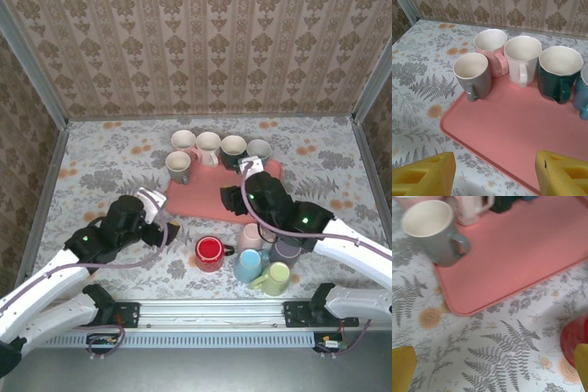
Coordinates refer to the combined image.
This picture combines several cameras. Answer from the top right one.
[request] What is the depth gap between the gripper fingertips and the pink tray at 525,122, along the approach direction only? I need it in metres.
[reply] 0.242
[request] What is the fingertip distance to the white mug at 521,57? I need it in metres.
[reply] 0.331
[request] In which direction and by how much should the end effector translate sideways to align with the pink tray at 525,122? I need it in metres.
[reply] right: 0.075
